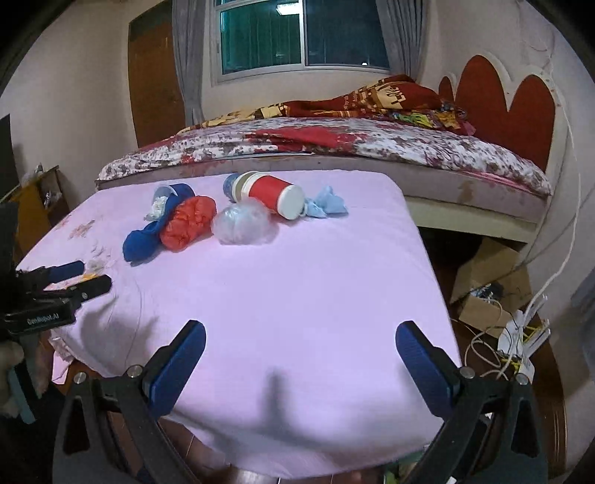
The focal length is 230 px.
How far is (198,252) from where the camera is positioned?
309 mm

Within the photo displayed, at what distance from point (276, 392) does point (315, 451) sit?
0.058m

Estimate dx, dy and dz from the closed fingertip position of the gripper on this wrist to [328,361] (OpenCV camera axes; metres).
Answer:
(0.023, 0.050, 0.045)

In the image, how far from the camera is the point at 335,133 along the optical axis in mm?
582

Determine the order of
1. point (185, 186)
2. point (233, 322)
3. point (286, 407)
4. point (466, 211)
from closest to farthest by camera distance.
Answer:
point (286, 407)
point (233, 322)
point (185, 186)
point (466, 211)

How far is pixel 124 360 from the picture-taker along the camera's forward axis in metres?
0.168

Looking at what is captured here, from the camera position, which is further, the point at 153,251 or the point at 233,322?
the point at 153,251

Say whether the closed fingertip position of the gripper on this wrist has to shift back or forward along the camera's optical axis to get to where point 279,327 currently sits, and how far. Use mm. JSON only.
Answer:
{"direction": "forward", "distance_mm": 77}

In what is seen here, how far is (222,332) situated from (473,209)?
30.05 inches

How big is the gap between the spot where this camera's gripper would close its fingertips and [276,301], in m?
0.106

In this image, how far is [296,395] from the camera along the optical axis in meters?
0.153

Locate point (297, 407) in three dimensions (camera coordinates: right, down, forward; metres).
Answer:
(-0.002, 0.113, 0.145)

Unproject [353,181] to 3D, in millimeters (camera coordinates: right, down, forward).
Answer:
(118, -165, 477)

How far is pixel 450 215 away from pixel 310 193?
19.10 inches

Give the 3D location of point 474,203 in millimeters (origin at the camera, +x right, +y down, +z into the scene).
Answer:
(549, -168, 552)

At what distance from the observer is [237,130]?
761mm

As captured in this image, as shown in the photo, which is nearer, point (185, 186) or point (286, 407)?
point (286, 407)

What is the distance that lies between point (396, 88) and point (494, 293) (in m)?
1.314

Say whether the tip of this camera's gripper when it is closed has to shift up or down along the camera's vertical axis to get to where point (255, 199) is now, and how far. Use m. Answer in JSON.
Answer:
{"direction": "up", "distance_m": 0.119}

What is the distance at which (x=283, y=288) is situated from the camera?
0.804ft

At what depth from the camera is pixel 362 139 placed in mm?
552

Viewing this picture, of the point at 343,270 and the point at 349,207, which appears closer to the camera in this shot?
the point at 343,270

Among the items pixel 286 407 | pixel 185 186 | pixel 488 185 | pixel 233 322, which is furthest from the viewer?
pixel 488 185

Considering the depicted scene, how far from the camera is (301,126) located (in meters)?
0.752

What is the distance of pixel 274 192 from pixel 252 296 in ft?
0.517

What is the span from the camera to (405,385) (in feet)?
0.482

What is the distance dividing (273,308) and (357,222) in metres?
0.193
